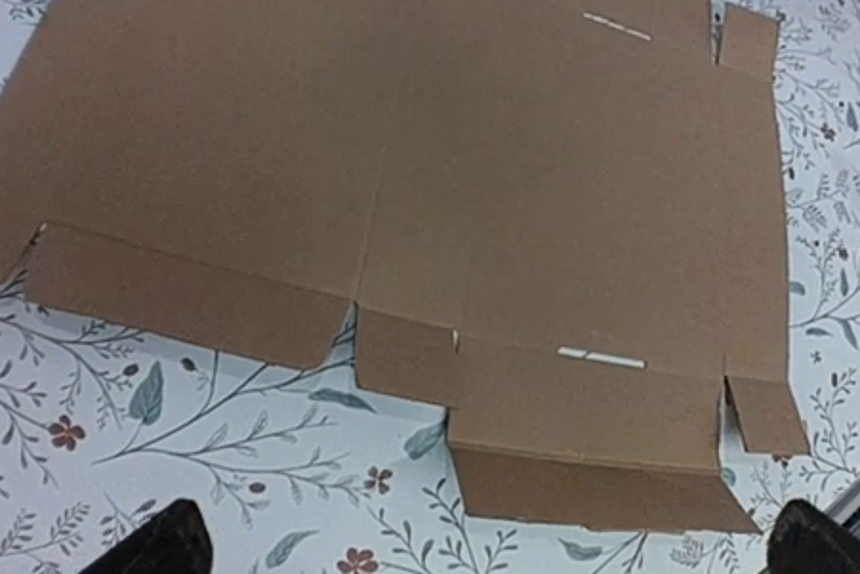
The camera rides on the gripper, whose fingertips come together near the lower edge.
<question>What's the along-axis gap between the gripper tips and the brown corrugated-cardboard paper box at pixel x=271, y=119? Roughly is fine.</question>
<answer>approximately 29 cm</answer>
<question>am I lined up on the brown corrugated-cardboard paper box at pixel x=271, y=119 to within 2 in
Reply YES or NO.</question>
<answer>NO</answer>
